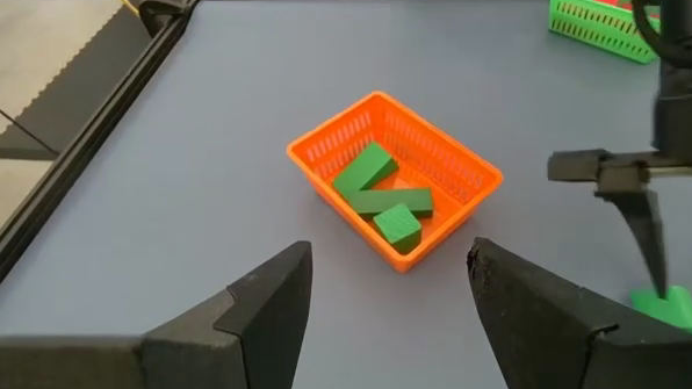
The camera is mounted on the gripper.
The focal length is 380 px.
How far apart are point (x=231, y=136) and point (x=310, y=338) in real space, point to point? I need it in centimetres. Digits only.

25.1

What's the extra depth of point (x=426, y=179) beyond point (x=244, y=283)? I need it in centimetres. Digits only.

28.3

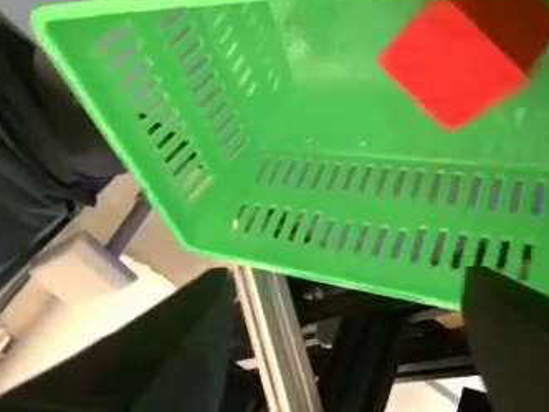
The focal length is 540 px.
How far apart are point (x=434, y=197) and point (x=362, y=98) in real space, point to point? I need it in centimetres. Digits only.

4.3

What's the extra depth of point (x=238, y=187) beyond point (x=434, y=197)? I need it in centimetres. Digits only.

3.5

